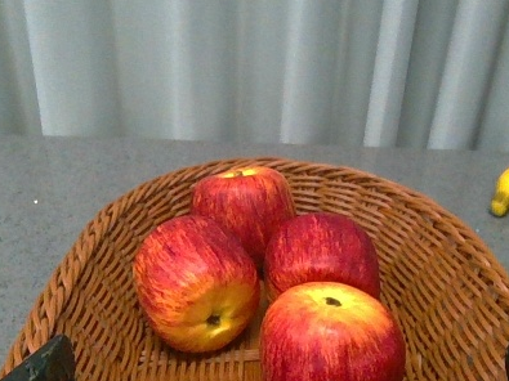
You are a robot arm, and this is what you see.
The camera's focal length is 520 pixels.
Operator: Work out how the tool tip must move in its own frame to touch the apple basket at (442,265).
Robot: Right by 4.6 inches / down by 4.0 inches / forward by 7.1 inches
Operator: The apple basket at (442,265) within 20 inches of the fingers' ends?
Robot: Yes
